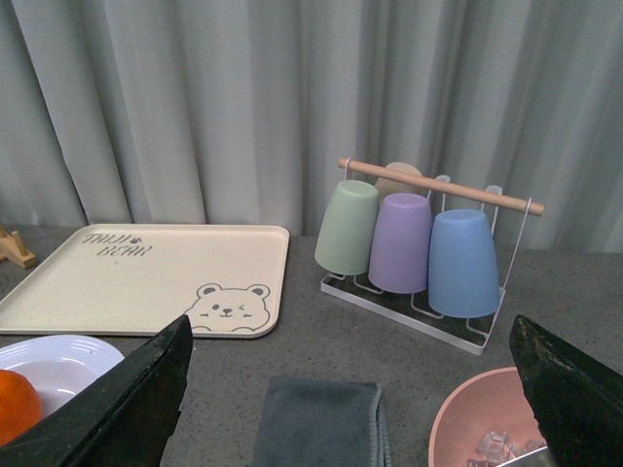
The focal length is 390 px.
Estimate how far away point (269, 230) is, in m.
0.699
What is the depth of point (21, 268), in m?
0.618
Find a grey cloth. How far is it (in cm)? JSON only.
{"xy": [321, 419], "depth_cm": 37.6}
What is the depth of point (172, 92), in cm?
58.5
